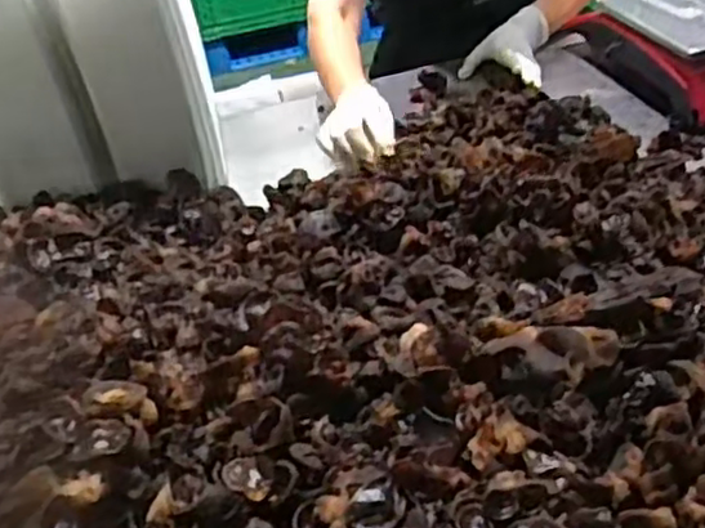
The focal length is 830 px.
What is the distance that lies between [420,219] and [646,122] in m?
0.470

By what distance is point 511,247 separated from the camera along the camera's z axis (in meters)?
0.790

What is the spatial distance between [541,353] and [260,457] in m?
0.219

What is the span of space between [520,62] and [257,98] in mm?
781

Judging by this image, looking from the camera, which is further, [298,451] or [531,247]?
[531,247]

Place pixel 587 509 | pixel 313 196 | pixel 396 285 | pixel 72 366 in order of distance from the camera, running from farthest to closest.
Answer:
pixel 313 196 > pixel 396 285 > pixel 72 366 > pixel 587 509

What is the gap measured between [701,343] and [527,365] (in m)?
0.143

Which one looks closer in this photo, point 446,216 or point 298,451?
point 298,451

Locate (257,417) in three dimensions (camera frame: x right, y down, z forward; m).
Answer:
(-0.069, 0.114, 0.614)

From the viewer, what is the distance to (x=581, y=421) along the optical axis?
0.587m

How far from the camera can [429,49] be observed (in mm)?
1419

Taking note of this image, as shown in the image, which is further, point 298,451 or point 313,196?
point 313,196

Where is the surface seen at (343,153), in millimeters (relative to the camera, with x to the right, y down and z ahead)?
(-9, -125, 968)

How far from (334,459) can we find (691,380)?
27.3cm

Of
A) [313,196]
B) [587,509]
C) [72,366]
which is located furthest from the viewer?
[313,196]

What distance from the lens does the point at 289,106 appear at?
179.2 cm

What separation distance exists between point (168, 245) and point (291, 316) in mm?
346

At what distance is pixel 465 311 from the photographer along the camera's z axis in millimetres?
740

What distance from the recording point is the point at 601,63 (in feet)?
4.152

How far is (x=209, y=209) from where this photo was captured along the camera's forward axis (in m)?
0.988

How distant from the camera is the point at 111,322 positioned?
2.411 ft

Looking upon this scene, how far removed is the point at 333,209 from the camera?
823 millimetres

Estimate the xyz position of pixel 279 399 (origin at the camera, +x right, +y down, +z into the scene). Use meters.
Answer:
(-0.054, 0.102, 0.623)
